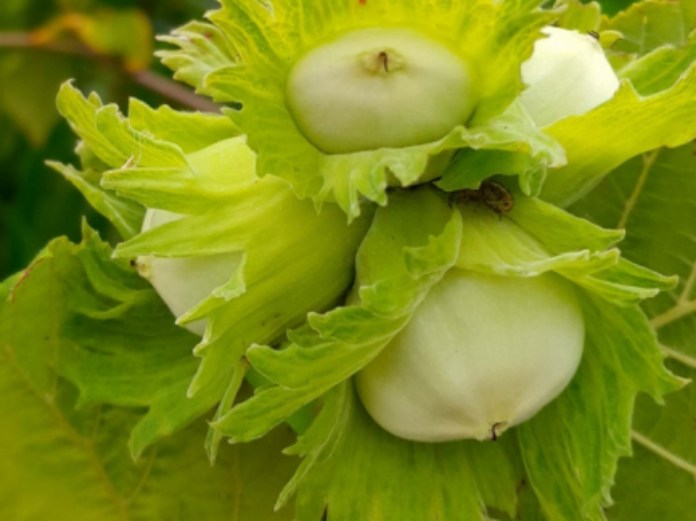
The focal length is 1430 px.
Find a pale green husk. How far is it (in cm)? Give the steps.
Location: (354, 5)
Edge pixels: (171, 66), (553, 18)
Span in pixels = sqrt((553 - 171)^2 + (66 - 18)^2) = 385 px
Real span: about 3.4 cm
Distance from the camera = focal length * real span / span in pixels = 1430 * 3.4 / 385 = 12.6 cm
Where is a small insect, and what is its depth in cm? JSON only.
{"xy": [486, 196], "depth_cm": 13.8}
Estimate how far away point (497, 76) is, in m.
0.13
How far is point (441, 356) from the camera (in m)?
0.13
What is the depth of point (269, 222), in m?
0.14
